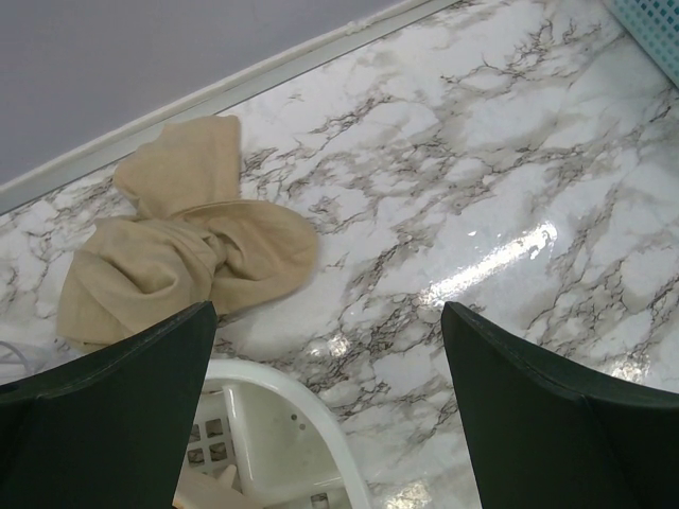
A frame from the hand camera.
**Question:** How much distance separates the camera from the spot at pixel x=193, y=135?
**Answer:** approx. 0.45 meters

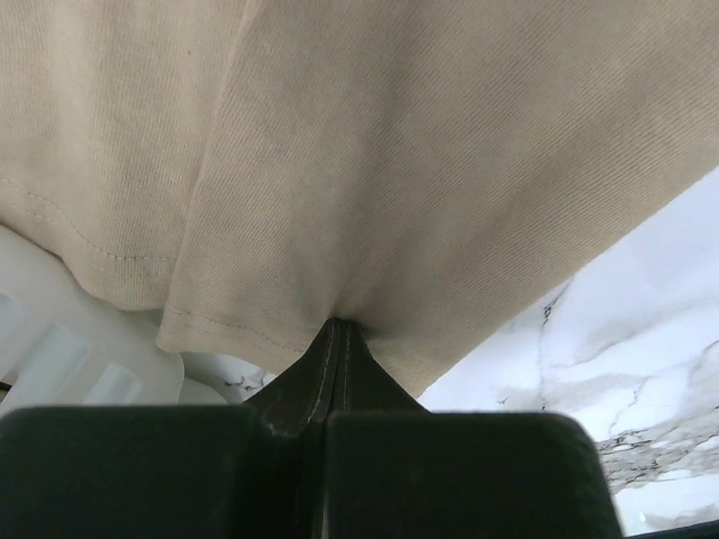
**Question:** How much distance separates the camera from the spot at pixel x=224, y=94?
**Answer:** approx. 0.09 meters

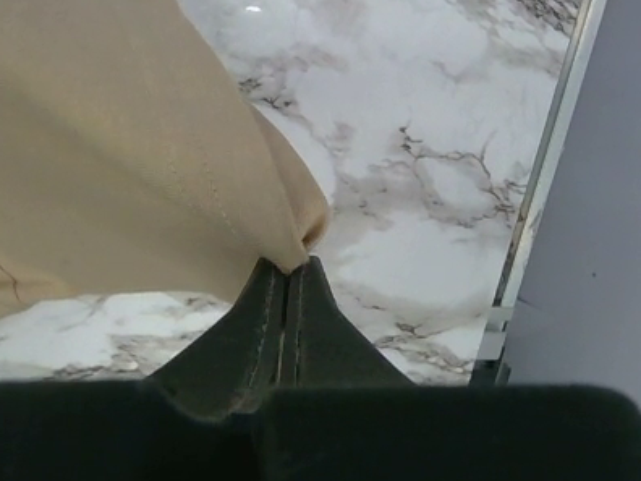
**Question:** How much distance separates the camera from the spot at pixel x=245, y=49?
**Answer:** approx. 0.30 meters

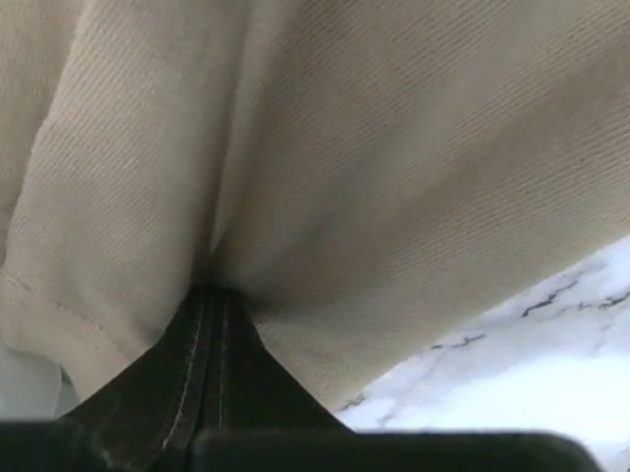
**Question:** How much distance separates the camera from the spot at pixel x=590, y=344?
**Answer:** approx. 0.13 meters

